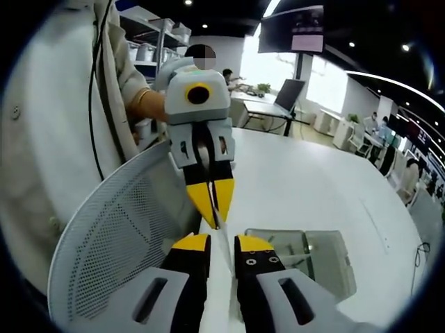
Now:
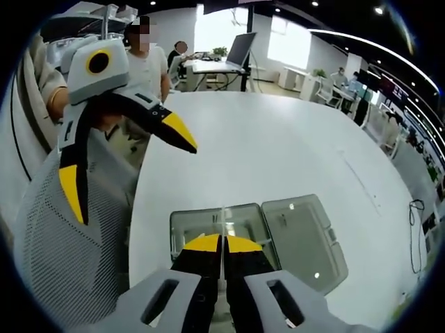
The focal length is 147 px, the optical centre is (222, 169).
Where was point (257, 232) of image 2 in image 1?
[297, 252]
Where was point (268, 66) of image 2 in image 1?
[306, 107]
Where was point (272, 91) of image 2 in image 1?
[309, 135]
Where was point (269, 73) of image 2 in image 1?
[306, 115]
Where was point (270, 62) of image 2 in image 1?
[308, 103]
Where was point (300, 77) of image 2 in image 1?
[334, 121]
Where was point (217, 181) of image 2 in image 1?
[270, 212]
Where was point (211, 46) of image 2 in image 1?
[255, 80]
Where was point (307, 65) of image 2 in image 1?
[342, 109]
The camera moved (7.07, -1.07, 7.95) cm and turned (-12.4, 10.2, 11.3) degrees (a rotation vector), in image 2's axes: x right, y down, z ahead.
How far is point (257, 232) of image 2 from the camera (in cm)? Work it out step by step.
Same point in image 1: (297, 252)
Lens distortion: too large to triangulate
Depth by eye ≈ 18.6 cm
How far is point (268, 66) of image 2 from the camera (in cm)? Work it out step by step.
Same point in image 1: (306, 107)
Lens distortion: too large to triangulate
Depth by eye ≈ 370.1 cm
